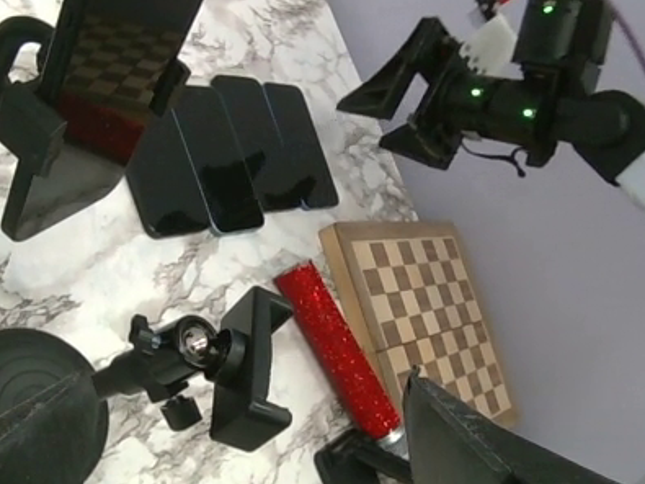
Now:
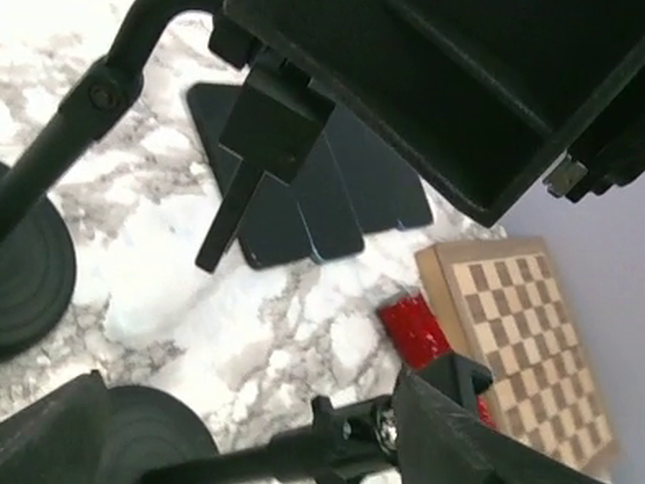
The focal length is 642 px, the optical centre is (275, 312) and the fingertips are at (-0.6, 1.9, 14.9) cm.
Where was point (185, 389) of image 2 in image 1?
[77, 337]
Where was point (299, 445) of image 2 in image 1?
[129, 360]
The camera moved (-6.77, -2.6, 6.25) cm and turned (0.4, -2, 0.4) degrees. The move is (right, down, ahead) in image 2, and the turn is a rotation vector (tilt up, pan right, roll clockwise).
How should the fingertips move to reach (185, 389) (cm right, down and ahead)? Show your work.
Match in image 1: (77, 337)
Lens distortion: small
Corrected for the turn = (77, 337) rotated by (-0.4, 2, -0.4) degrees = (101, 343)
Parallax in x = 101 − 185 = -84 px
Pixels from centre = 101 − 275 = -174 px
Depth = (focal length × move right − pixels from centre × move ahead) ÷ parallax = (642 × (-6.77) − (-174) × 6.25) ÷ (-84) = (-4346.34 − (-1087.5)) ÷ (-84) = -3258.84 ÷ (-84) = 38.8 cm
Right of the camera = (x − centre x) × depth ÷ focal length = (185 − 275) × 38.8 ÷ 642 = -5.4 cm
Down from the camera = (y − centre y) × depth ÷ focal length = (389 − 312) × 38.8 ÷ 642 = 4.7 cm
From the fingertips = (right, down, depth) − fingertips = (-5.4, 4.7, 38.8) − (-0.6, 1.9, 14.9) = (-4.8, 2.8, 23.9) cm
Between the fingers? no
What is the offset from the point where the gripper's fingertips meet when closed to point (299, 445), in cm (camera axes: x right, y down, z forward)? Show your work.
Match in image 1: (129, 360)
Lens distortion: small
Corrected for the turn = (129, 360) rotated by (-0.4, 2, -0.4) degrees = (153, 365)
Parallax in x = 153 − 299 = -146 px
Pixels from centre = 153 − 275 = -122 px
Depth = (focal length × move right − pixels from centre × move ahead) ÷ parallax = (642 × (-6.77) − (-122) × 6.25) ÷ (-146) = (-4346.34 − (-762.5)) ÷ (-146) = -3583.84 ÷ (-146) = 24.5 cm
Right of the camera = (x − centre x) × depth ÷ focal length = (299 − 275) × 24.5 ÷ 642 = 0.9 cm
Down from the camera = (y − centre y) × depth ÷ focal length = (445 − 312) × 24.5 ÷ 642 = 5.1 cm
From the fingertips = (right, down, depth) − fingertips = (0.9, 5.1, 24.5) − (-0.6, 1.9, 14.9) = (1.5, 3.2, 9.6) cm
Between the fingers? no
